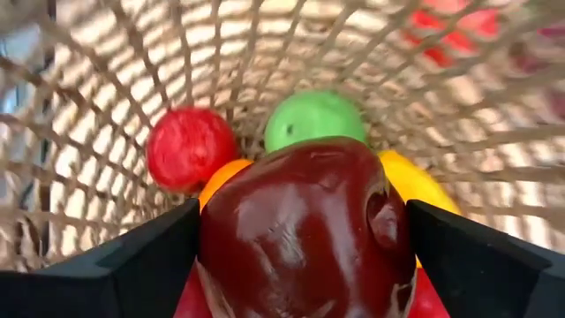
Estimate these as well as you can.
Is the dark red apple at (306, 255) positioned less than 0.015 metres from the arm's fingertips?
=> No.
